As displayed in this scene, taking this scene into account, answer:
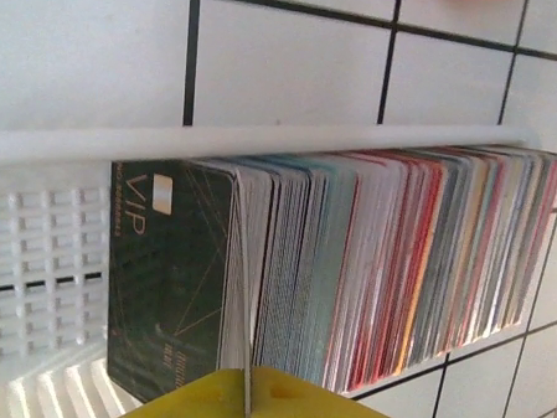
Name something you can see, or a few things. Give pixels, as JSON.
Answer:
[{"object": "card", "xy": [240, 272]}]

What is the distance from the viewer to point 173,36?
16.4 cm

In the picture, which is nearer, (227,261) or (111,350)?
(227,261)

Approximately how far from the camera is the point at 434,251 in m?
0.188

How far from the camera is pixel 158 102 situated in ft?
0.547

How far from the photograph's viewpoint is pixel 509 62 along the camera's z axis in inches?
11.14

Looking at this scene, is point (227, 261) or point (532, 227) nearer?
point (227, 261)

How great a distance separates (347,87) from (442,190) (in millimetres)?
65

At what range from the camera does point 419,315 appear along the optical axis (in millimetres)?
194

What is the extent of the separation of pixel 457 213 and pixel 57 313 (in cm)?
14.9

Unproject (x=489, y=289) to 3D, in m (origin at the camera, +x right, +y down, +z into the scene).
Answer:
(0.091, 0.035, 0.221)

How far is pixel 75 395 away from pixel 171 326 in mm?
52

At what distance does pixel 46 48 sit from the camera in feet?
0.463

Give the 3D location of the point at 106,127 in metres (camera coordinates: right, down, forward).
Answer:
(-0.057, -0.027, 0.158)

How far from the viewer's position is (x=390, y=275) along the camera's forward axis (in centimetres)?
17.6

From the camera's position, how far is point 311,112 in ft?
0.685

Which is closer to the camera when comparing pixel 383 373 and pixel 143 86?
pixel 143 86
